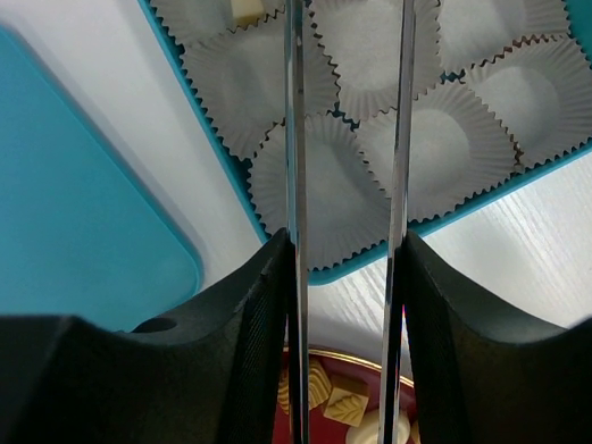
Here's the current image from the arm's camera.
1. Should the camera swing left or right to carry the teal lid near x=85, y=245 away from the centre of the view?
right
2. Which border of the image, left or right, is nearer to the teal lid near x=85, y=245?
left
